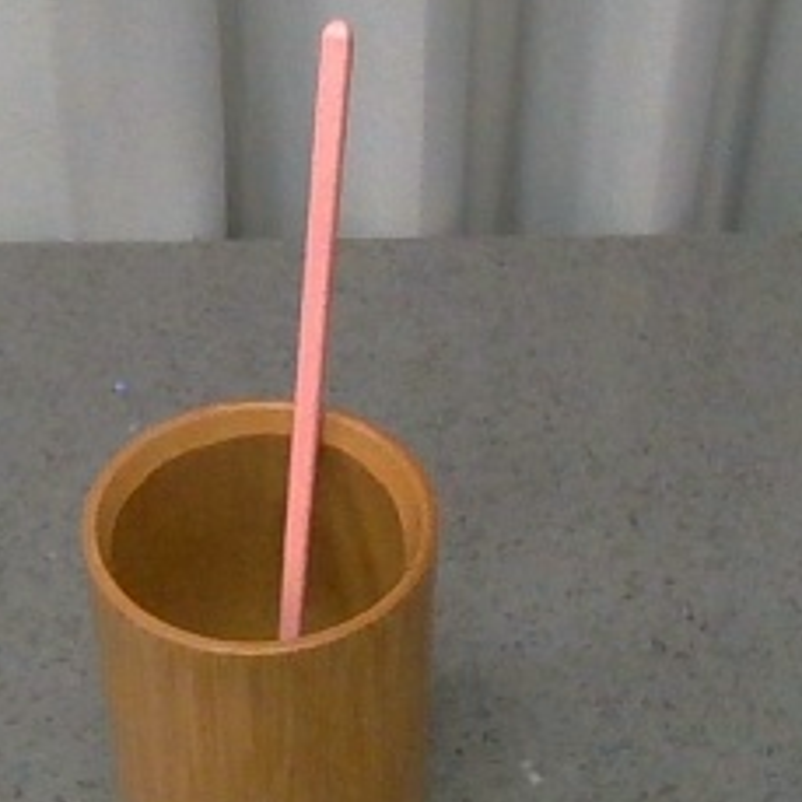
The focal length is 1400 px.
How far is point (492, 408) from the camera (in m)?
0.55
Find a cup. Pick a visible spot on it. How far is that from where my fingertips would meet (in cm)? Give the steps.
Where the fingertips would meet: pixel (423, 523), depth ≈ 10.0 cm
Cup: pixel (267, 754), depth ≈ 29.8 cm
Ahead = object depth - fingertip depth = 29.8 - 10.0 = 19.8 cm
Right of the fingertips ≈ -1.8 cm
Down from the fingertips ≈ 9.4 cm
Straight-line distance = √(ahead² + right² + down²) = √(19.8² + (-1.8)² + 9.4²) = 22.0 cm
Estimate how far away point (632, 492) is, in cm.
51.0
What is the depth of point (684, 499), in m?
0.51
